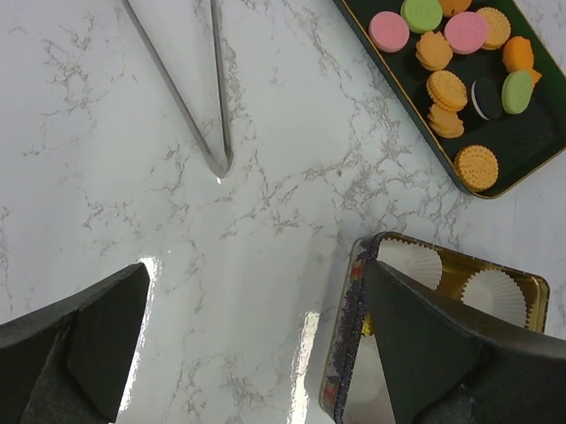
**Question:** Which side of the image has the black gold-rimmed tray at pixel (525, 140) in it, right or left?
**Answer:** right

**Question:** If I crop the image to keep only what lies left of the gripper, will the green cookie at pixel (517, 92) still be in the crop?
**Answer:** no

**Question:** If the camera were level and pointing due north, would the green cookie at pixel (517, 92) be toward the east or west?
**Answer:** east

